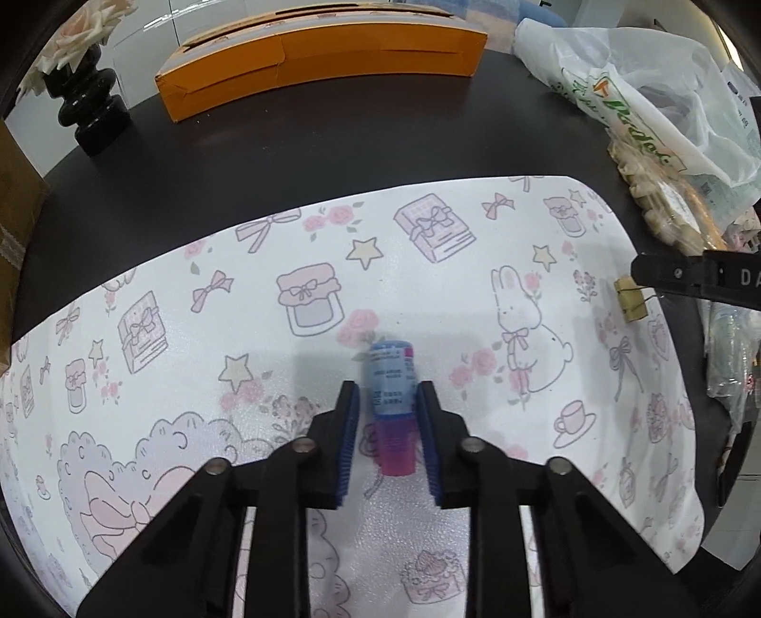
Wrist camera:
please estimate depth for the long orange cardboard box at (324, 72)
A: 19.2cm B: 8.8cm C: 4.0cm D: 41.9cm

A: 19.2cm

How wide must the gripper open to fit around the pink cap at (396, 450)?
A: 1.5cm B: 7.0cm C: 4.2cm D: 2.5cm

A: 1.5cm

Can you tell how far the pink cap at (396, 450) is from the camera?
A: 7.7cm B: 10.8cm C: 5.5cm D: 3.9cm

B: 10.8cm

Could you work out the distance between the long orange cardboard box at (324, 72) and the pink cap at (396, 450)?
A: 54.0cm B: 29.5cm

B: 29.5cm

